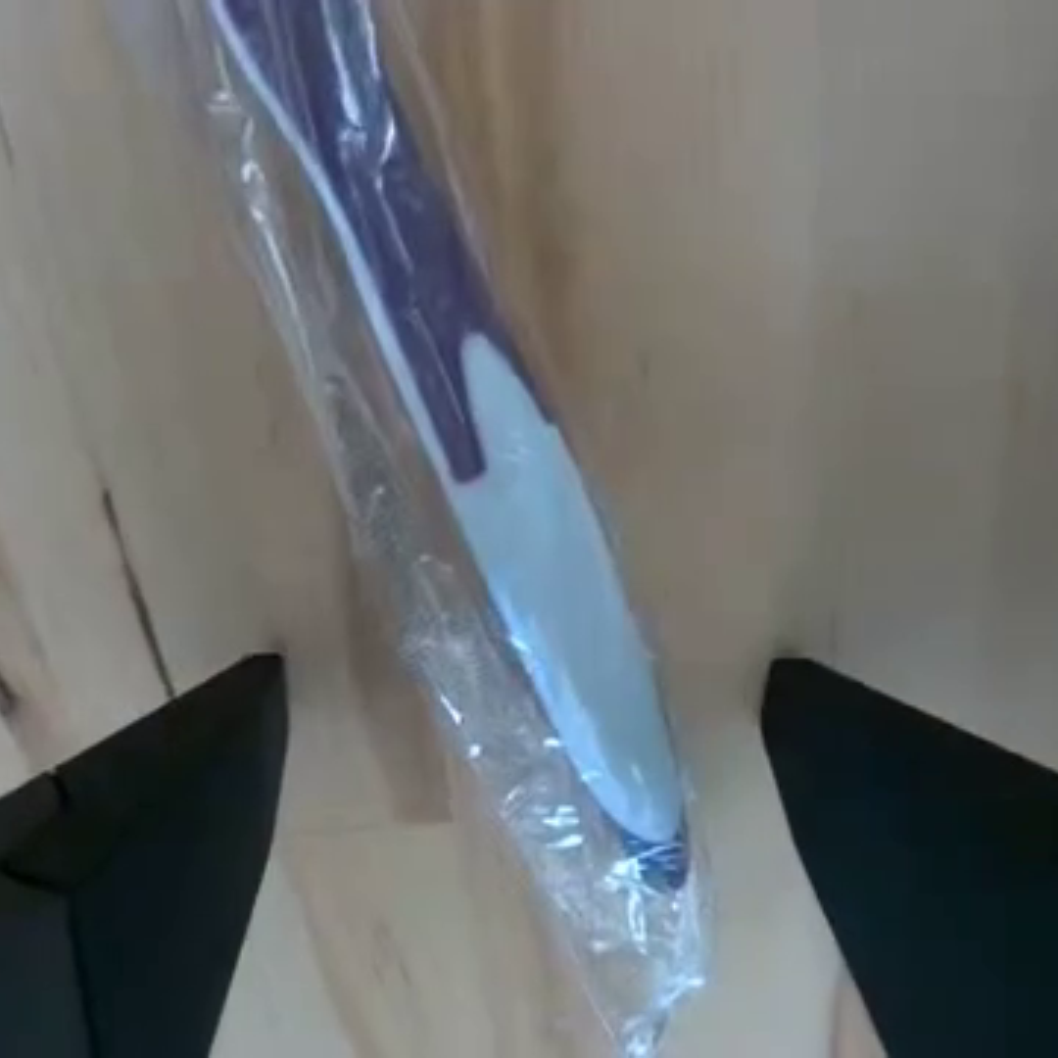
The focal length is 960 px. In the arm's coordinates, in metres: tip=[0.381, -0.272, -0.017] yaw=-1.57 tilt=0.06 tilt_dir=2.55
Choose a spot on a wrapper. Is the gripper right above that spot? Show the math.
Wrapper: pixel (295, 77)
Spot straight below the gripper: (531, 695)
Offset right in the image ≈ -0.021 m
Offset up in the image ≈ 0.063 m
Image right, in the arm's axes = (cos(yaw), sin(yaw)) = (cos(-1.57), sin(-1.57)) = (0.001, -1.000)
Image up, in the arm's axes = (-sin(yaw), cos(yaw)) = (1.000, 0.001)
Move = offset right × image right + offset up × image up = -0.021 × (0.001, -1.000) + 0.063 × (1.000, 0.001) = (0.063, 0.021) m
New position = tip + move = (0.381, -0.272) + (0.063, 0.021) = (0.444, -0.251) m
Length of the move = √(0.063² + 0.021²) = 0.066 m
Lined up (within 0.02 m)? 0.066 ≥ 0.02, so no
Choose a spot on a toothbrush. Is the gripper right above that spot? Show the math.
Toothbrush: pixel (412, 236)
Spot straight below the gripper: (531, 695)
Offset right in the image ≈ -0.012 m
Offset up in the image ≈ 0.051 m
Image right, in the arm's axes = (cos(yaw), sin(yaw)) = (cos(-1.57), sin(-1.57)) = (0.001, -1.000)
Image up, in the arm's axes = (-sin(yaw), cos(yaw)) = (1.000, 0.001)
Move = offset right × image right + offset up × image up = -0.012 × (0.001, -1.000) + 0.051 × (1.000, 0.001) = (0.051, 0.012) m
New position = tip + move = (0.381, -0.272) + (0.051, 0.012) = (0.432, -0.260) m
Length of the move = √(0.051² + 0.012²) = 0.052 m
Lined up (within 0.02 m)? 0.052 ≥ 0.02, so no
